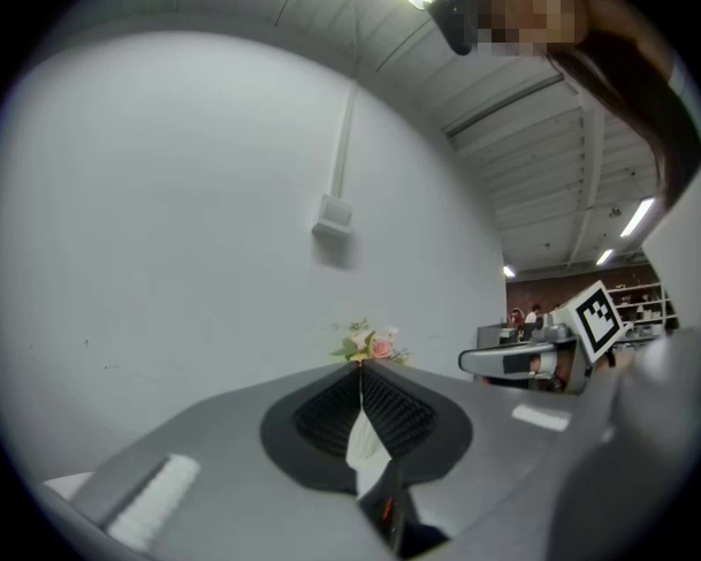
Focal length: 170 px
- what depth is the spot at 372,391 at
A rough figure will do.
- 10 cm
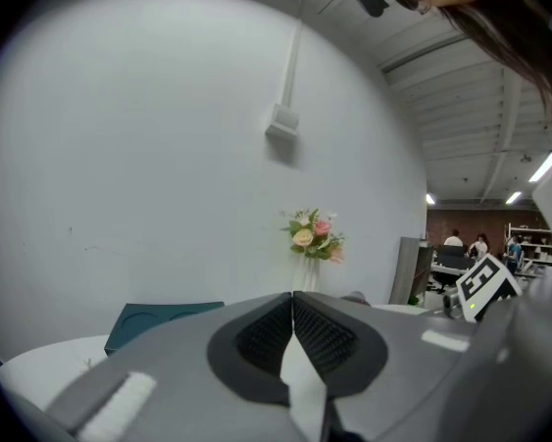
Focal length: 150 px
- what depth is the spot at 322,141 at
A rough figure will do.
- 47 cm
